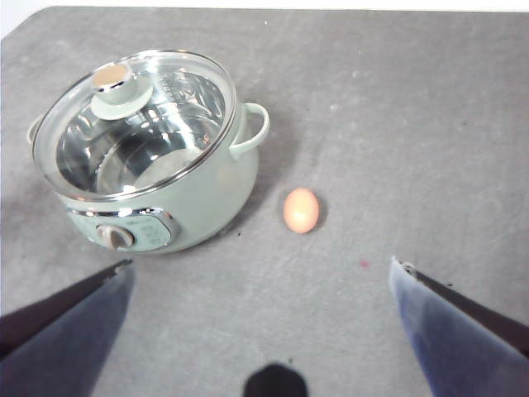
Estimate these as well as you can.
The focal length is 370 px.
By true physical size, the smaller of the egg and the pot near x=149, y=149 is the egg.
The displacement taking the egg near x=302, y=210 to the pot near x=149, y=149, expressed in the camera's left/right, up/down and forward/back, is 206 mm to the left, 82 mm up and 85 mm forward.
